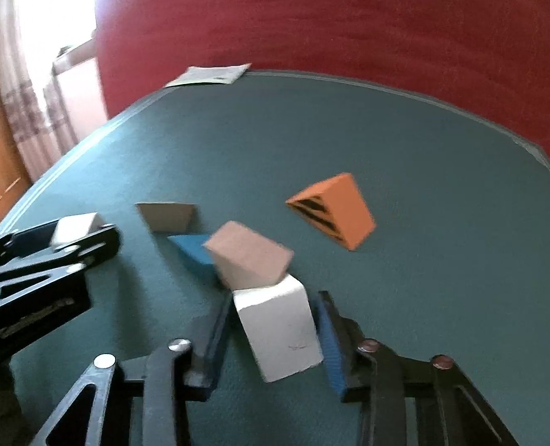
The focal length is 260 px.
How far is the white block seen at x=278, y=330 from me, looking through this camera? I need it in inches. A rough figure will do. 4 inches.
What is the depth value of the tan block seen at x=248, y=258? I need it in inches. A rough figure will do. 5 inches.
Between the white block seen at x=278, y=330 and the orange striped wedge seen at x=334, y=209, how far is it? I need it in inches. A rough figure will do. 3 inches.
How far back from the lens is pixel x=242, y=410? I need it in inches. A rough figure will do. 4 inches.
What's the camera depth reading for the orange striped wedge seen at x=334, y=209? I need it in inches. A rough figure will do. 6 inches.
